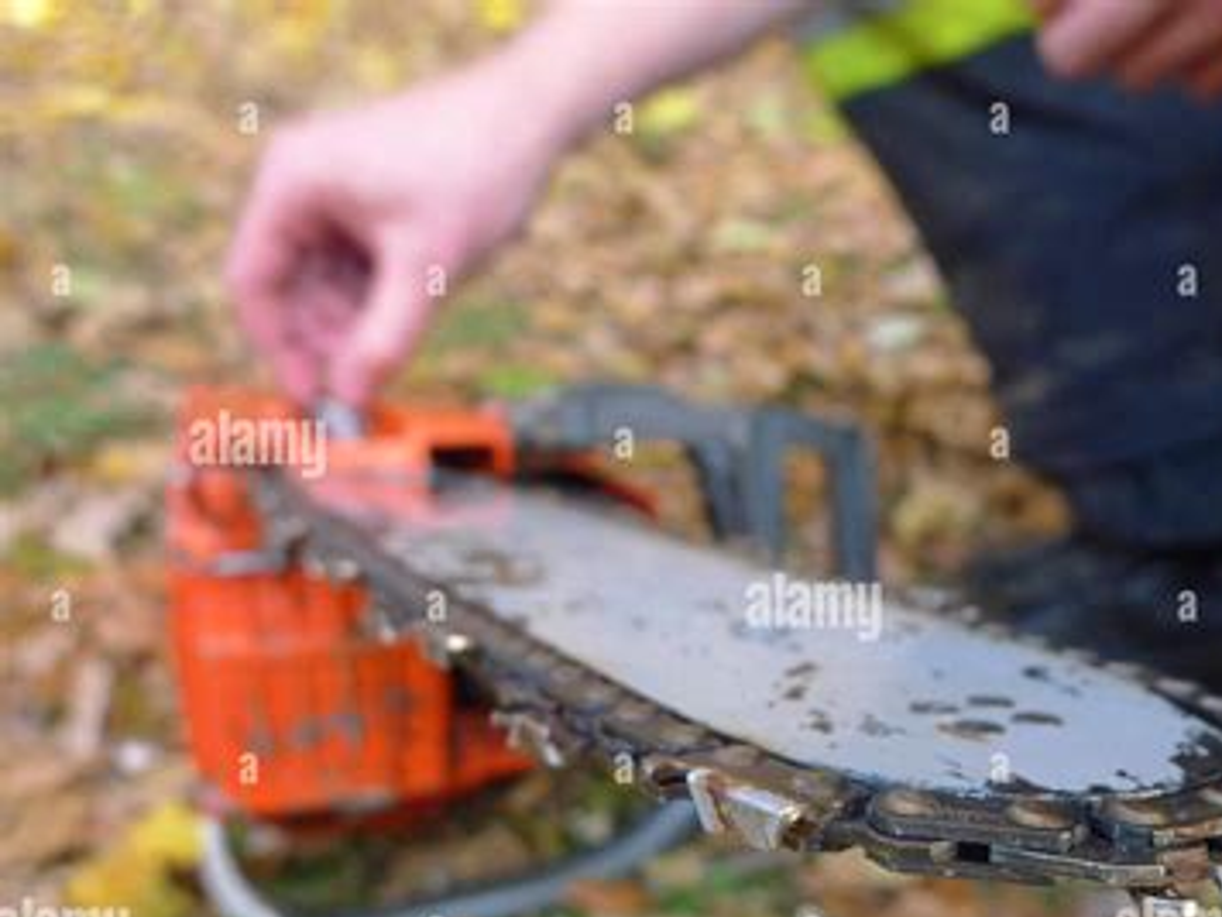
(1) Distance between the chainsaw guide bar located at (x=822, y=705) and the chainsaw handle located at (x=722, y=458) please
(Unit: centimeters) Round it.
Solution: Approximately 33 cm
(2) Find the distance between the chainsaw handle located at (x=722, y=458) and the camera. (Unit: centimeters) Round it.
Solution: Approximately 85 cm
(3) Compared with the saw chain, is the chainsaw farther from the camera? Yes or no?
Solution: Yes
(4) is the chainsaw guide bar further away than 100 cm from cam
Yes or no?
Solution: No
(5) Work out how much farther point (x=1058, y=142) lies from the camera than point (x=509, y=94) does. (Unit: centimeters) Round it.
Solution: Approximately 12 cm
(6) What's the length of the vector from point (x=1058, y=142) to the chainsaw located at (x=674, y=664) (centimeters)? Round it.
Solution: Approximately 40 cm
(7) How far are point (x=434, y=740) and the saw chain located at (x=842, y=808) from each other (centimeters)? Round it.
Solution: Approximately 34 cm
